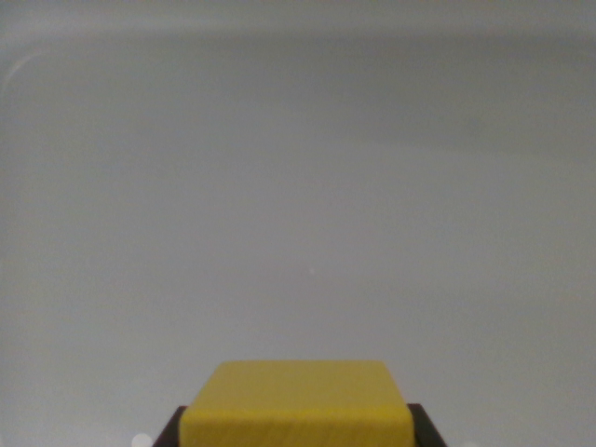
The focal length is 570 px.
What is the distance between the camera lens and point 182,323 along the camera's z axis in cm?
43.3

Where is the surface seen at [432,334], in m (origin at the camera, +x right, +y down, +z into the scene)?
(0.097, 0.078, 0.425)

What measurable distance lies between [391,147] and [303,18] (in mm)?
116

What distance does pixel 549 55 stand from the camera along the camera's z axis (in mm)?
420

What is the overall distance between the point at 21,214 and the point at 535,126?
0.39 m

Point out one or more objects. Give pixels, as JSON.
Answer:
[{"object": "yellow cube", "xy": [297, 406]}]

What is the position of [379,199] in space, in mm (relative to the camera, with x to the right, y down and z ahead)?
(58, -23, 428)

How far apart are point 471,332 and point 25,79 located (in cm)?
38.6

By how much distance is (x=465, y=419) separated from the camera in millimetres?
423

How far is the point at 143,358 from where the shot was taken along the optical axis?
0.43 m

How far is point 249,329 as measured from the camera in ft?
1.42

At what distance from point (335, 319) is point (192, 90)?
0.671 feet

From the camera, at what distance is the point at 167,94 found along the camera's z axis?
433 millimetres

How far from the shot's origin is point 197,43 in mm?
432

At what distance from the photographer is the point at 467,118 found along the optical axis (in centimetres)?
42.4
